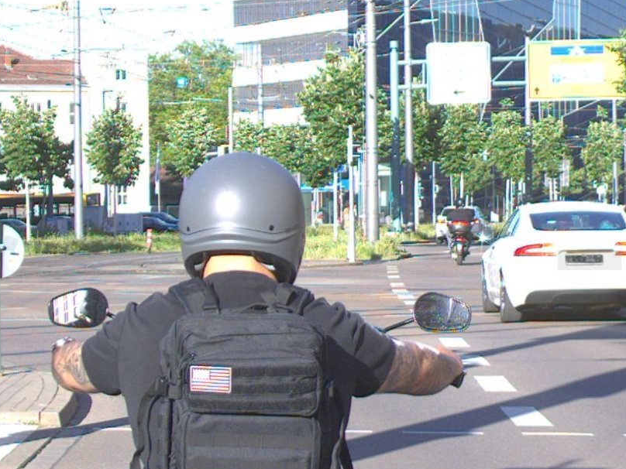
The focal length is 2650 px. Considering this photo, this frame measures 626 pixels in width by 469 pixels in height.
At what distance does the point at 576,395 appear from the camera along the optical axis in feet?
66.3

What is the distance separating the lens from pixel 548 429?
17.5 m

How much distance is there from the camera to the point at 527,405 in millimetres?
19438

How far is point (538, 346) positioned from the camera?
26524mm

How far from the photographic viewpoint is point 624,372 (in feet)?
73.8
